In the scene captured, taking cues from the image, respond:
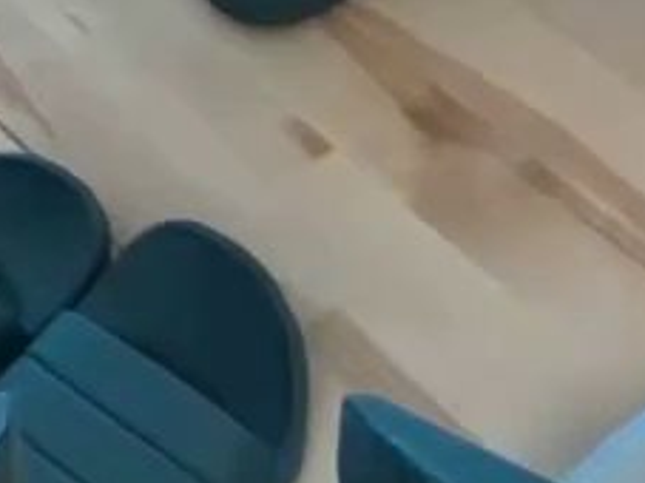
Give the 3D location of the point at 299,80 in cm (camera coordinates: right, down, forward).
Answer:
(-1.1, -6.4, 37.9)

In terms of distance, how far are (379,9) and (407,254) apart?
0.105 m

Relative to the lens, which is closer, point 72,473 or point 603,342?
point 72,473

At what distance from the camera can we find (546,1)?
38.3 centimetres

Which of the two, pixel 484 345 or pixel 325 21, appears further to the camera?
pixel 325 21

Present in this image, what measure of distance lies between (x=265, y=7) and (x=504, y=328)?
0.499 ft

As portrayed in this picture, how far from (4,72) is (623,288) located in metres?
0.260

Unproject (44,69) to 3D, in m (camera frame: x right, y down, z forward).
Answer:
(-0.121, -0.075, 0.391)

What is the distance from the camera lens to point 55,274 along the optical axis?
333mm

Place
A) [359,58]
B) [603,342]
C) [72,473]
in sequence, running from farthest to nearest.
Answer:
[359,58] > [603,342] > [72,473]

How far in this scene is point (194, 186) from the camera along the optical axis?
36.6cm

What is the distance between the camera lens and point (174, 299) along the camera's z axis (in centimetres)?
32.6

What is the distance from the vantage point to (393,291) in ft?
1.132

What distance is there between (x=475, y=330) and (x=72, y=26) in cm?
21.3

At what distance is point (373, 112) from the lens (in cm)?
37.2

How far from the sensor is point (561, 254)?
1.133 ft

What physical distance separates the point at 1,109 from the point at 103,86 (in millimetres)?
46

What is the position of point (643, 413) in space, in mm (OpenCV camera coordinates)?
(99, 55, 320)

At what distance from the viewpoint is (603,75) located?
370 millimetres

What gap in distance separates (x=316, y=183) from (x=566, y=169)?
3.46 inches

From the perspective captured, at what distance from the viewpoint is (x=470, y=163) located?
361mm

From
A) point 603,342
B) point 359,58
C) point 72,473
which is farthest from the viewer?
point 359,58
